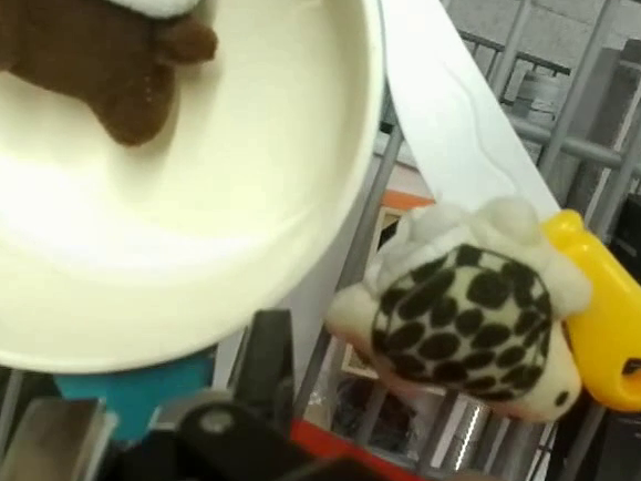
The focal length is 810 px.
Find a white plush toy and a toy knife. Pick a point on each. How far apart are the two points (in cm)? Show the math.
White plush toy: at (457, 307), depth ≈ 19.3 cm
Toy knife: at (477, 169), depth ≈ 21.0 cm
Difference across the image ≈ 3.5 cm
Depth difference = 21.0 − 19.3 = 1.7 cm
Distance = √(difference across the image² + depth difference²) = √(3.5² + 1.7²) = 3.9 cm
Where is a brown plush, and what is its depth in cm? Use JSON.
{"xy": [20, 22], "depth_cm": 17.3}
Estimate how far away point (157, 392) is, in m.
0.174
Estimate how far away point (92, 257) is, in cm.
21.3
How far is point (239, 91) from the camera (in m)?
0.204
